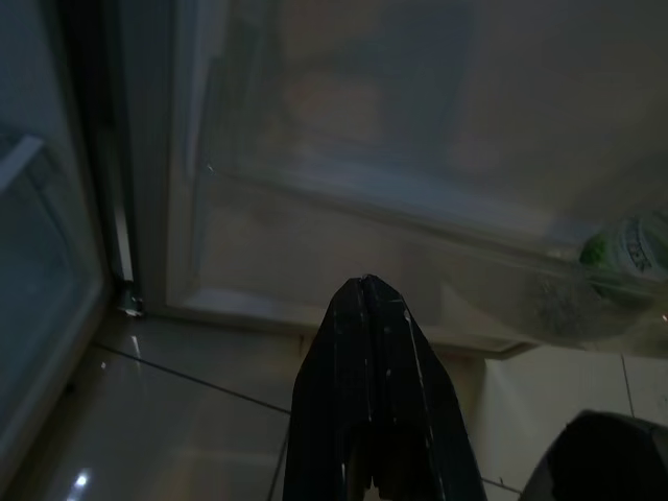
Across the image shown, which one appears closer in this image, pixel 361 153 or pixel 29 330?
pixel 361 153

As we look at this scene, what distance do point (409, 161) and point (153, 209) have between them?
0.720 ft

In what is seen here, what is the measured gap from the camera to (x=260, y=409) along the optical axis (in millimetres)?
565

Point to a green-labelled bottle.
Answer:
[626,257]

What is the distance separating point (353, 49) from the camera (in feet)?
0.833

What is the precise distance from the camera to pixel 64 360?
17.86 inches

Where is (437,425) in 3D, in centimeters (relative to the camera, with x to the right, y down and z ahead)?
(1.6, 2.7, 6.6)

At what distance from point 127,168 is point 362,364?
31.8 cm

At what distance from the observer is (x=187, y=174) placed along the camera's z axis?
0.323 metres

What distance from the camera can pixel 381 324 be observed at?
0.080 meters

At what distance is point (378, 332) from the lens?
0.079 m

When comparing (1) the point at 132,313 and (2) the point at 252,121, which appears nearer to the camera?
(2) the point at 252,121

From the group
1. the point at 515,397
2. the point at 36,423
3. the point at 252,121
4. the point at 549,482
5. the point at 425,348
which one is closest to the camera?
the point at 425,348

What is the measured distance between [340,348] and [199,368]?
0.539 metres

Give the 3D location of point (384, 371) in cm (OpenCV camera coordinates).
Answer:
(0.8, 2.1, 7.2)

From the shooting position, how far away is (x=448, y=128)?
0.991 feet

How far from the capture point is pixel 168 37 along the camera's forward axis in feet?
0.799

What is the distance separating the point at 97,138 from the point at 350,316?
342 millimetres
